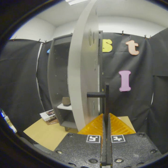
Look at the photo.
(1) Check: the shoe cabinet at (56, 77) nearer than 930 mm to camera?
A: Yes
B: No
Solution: A
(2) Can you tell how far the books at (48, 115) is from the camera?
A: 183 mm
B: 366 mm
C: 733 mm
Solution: C
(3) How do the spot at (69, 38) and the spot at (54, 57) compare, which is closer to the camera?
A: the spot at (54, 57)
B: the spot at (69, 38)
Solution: B
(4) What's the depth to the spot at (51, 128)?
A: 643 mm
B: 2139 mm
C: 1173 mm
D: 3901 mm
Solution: A
